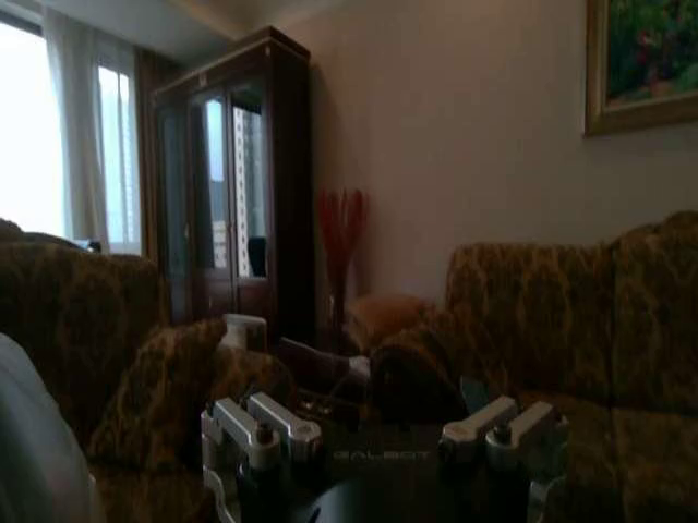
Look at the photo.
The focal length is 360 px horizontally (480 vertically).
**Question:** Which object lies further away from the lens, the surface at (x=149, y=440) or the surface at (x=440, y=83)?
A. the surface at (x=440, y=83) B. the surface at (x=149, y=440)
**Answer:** A

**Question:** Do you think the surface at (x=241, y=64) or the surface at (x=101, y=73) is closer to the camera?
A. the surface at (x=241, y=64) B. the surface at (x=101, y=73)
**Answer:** A

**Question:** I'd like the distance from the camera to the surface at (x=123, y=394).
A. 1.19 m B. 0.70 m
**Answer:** A

